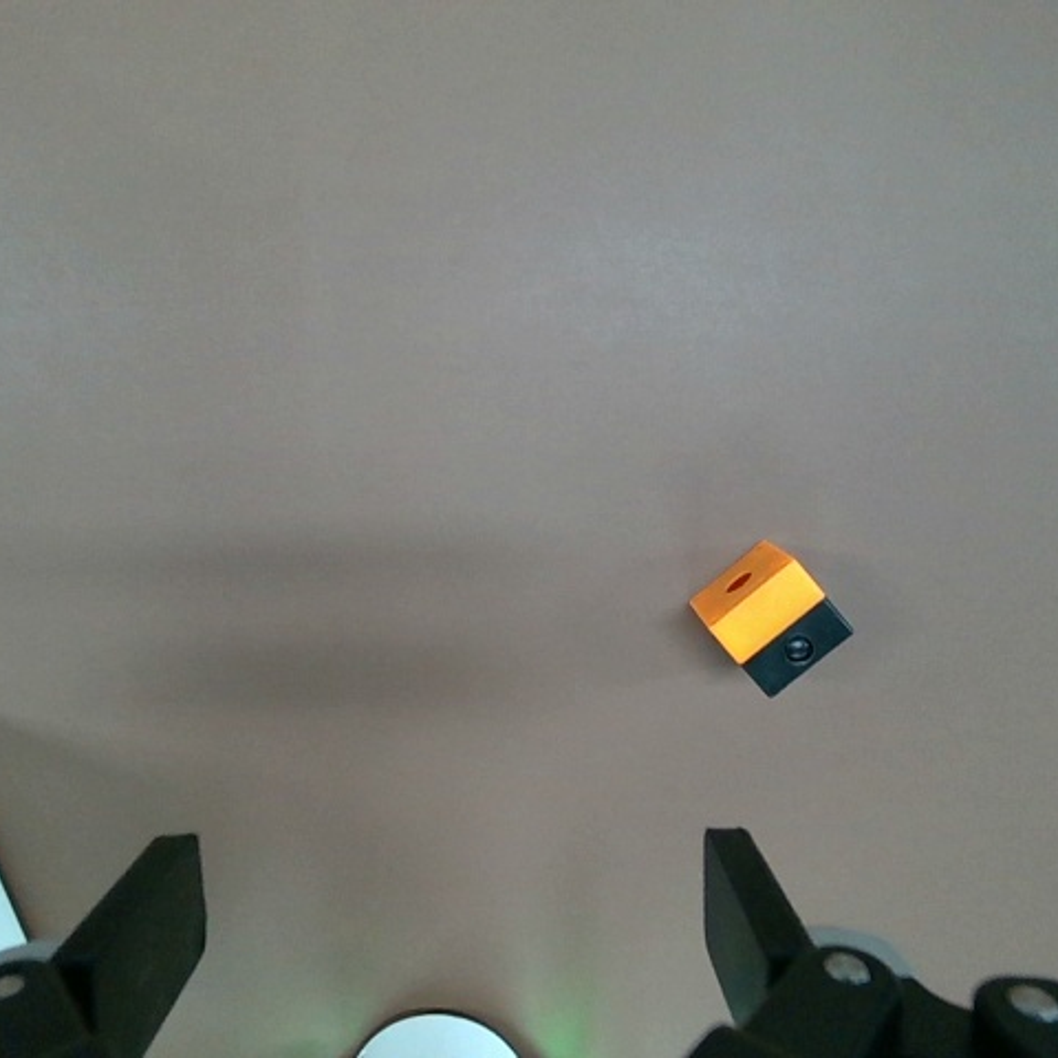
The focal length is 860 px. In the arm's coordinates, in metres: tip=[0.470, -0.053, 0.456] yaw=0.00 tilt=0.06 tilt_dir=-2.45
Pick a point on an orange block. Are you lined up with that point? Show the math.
Orange block: at (752, 605)
Going straight down, the gripper lands at: (517, 517)
Error right in the picture ≈ 0.153 m
Error up in the picture ≈ -0.049 m
Picture right, in the arm's axes = (cos(yaw), sin(yaw)) = (cos(0.00), sin(0.00)) = (1.000, 0.000)
Picture up, in the arm's axes = (-sin(yaw), cos(yaw)) = (0.000, 1.000)
Move = error right × picture right + error up × picture up = 0.153 × (1.000, 0.000) + (-0.049) × (0.000, 1.000) = (0.153, -0.049) m
New position = tip + move = (0.470, -0.053) + (0.153, -0.049) = (0.623, -0.102) m
Length of the move = √(0.153² + (-0.049)²) = 0.161 m
Lined up (within 0.02 m)? 0.161 ≥ 0.02, so no
